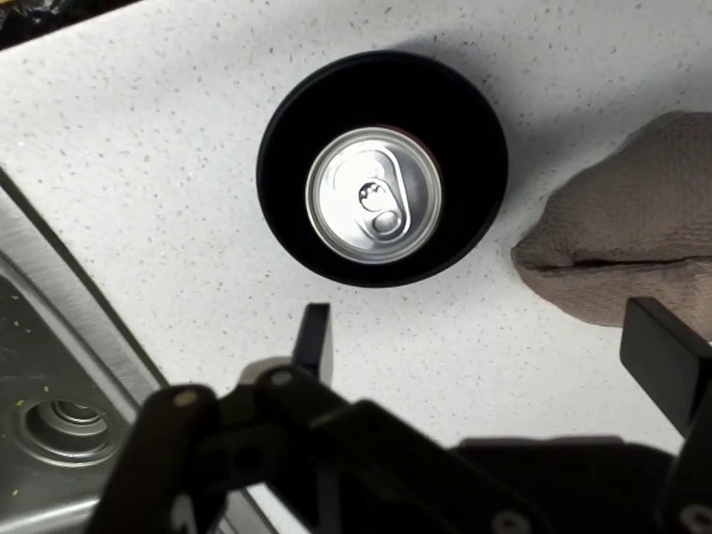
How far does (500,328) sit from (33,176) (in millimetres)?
315

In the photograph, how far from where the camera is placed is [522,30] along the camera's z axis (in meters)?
0.28

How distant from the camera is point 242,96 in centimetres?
29.5

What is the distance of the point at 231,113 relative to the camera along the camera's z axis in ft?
0.98

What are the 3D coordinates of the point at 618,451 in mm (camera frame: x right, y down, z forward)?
(46, 33, 94)

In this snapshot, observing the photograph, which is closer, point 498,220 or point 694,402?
point 694,402

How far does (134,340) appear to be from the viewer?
1.283ft

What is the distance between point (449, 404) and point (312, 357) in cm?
33.6

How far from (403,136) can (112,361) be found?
0.27 metres

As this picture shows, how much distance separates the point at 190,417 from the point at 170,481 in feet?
0.05

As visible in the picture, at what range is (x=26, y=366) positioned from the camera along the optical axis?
0.55m

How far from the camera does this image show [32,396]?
0.58 m

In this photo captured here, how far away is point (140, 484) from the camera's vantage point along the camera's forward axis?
87 mm

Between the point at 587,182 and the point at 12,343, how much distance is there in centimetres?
51.6

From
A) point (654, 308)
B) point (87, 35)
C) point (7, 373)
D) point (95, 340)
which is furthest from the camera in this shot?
point (7, 373)

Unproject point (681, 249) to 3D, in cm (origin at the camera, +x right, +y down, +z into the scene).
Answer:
(18.6, -1.0, 30.5)

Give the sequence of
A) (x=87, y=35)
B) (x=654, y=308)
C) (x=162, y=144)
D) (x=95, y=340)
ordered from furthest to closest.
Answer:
(x=95, y=340), (x=162, y=144), (x=87, y=35), (x=654, y=308)

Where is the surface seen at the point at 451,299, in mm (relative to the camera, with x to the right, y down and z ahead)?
(67, 23, 379)

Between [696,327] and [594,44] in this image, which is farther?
[696,327]

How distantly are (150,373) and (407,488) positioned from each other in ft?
1.20

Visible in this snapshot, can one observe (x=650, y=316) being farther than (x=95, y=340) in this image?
No

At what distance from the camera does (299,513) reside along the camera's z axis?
10.9cm

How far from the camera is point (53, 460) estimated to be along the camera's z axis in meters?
0.65
